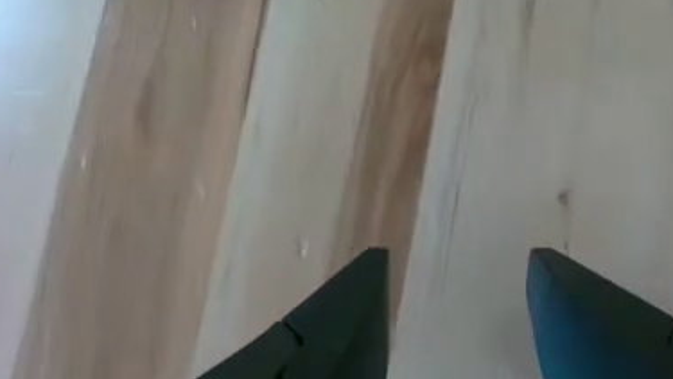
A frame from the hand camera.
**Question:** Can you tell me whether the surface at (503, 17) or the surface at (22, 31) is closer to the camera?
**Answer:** surface at (503, 17)

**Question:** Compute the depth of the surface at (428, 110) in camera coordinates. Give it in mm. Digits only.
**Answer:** 127

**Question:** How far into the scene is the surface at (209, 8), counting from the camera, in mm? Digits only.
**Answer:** 144

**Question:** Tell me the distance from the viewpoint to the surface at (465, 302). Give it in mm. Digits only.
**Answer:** 120

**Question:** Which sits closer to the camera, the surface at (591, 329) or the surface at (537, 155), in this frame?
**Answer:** surface at (591, 329)

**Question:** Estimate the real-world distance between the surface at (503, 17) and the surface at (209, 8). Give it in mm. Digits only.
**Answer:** 70

